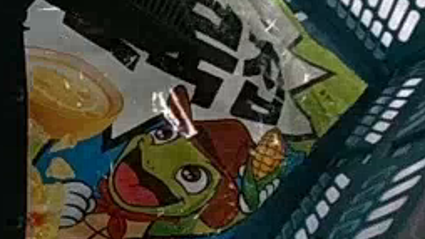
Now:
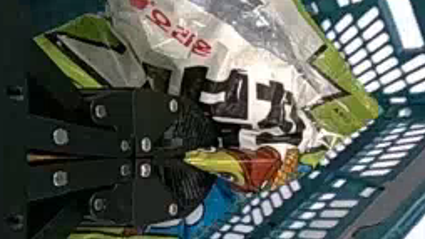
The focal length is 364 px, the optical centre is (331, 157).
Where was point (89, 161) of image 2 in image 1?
moved
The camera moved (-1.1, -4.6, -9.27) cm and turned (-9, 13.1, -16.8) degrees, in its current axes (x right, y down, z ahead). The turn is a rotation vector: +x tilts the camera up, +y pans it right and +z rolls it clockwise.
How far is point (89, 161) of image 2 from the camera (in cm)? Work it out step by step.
Match in image 1: it moved, so can't triangulate
Depth ≈ 14.3 cm
